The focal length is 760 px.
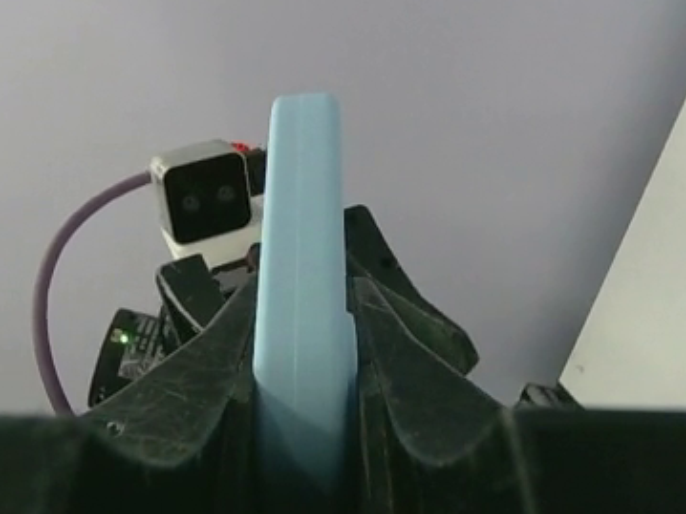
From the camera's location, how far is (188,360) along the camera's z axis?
3.84 inches

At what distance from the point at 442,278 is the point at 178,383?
0.744 m

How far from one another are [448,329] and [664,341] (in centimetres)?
46.6

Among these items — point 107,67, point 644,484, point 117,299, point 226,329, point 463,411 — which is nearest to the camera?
point 644,484

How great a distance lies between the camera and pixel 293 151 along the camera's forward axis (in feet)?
0.419

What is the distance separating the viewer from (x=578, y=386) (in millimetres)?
778

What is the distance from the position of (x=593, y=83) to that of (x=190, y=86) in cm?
41.9

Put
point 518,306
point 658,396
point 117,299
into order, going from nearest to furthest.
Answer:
point 658,396
point 117,299
point 518,306

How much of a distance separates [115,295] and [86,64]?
0.773 ft

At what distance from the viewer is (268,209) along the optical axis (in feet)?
0.389

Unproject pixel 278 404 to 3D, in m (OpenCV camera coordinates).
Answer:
(-0.008, 0.018, 0.094)

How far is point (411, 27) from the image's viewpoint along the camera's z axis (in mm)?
747

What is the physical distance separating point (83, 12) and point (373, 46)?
28.7 centimetres

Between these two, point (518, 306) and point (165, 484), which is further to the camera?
point (518, 306)

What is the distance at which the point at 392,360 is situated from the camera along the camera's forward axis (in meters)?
0.099

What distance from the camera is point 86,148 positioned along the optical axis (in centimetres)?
73.7

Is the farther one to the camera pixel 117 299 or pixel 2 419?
pixel 117 299

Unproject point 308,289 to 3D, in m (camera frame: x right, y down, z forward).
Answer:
(-0.005, 0.004, 0.105)

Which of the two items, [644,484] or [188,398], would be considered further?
[188,398]

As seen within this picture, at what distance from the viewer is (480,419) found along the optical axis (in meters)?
0.079

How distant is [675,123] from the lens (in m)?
0.805

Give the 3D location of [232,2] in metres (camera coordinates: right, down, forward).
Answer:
(-0.109, -0.249, 0.718)

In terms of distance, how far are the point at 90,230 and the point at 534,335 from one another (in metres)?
0.491
